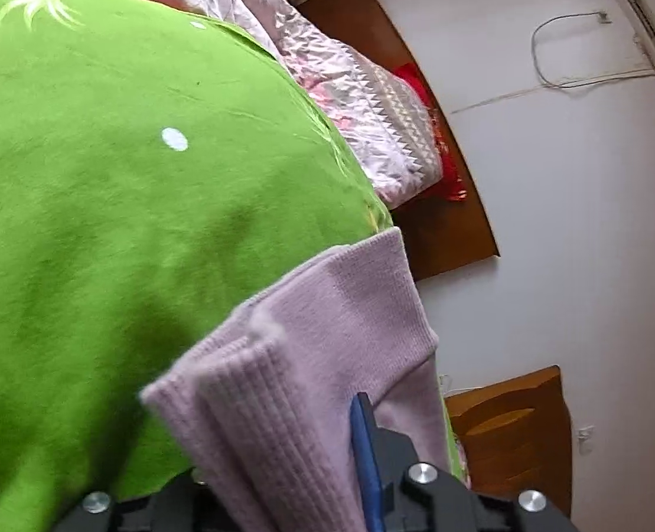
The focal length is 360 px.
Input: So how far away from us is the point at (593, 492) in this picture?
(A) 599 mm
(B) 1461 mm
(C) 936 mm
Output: B
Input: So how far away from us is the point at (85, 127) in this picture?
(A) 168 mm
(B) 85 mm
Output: B
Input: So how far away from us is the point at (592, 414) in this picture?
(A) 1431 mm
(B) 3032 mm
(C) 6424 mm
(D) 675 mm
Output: A
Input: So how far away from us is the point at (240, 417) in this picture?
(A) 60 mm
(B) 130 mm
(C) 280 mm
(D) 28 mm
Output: A
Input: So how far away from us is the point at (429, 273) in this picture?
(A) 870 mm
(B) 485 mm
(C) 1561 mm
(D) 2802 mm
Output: C
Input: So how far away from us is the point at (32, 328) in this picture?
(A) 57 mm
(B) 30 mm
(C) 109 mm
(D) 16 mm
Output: A
